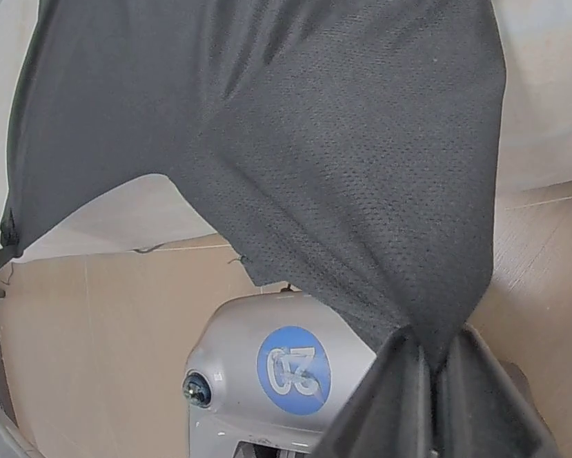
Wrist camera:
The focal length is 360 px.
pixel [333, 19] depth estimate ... 0.140 m
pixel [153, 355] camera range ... 1.004 m
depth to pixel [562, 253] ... 0.424 m
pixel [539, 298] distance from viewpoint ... 0.447 m
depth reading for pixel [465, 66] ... 0.108 m
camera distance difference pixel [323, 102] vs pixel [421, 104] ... 0.024 m
